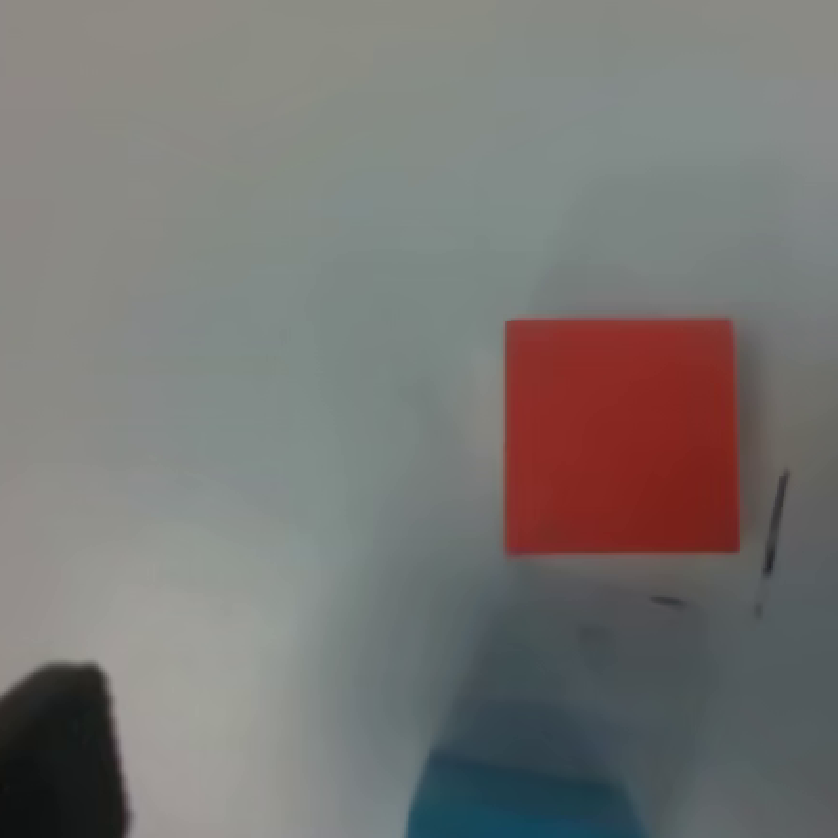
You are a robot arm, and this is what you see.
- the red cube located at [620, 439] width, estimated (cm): 4
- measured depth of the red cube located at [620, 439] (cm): 19
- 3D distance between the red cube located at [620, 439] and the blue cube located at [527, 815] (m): 0.06
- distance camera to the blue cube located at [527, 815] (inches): 7
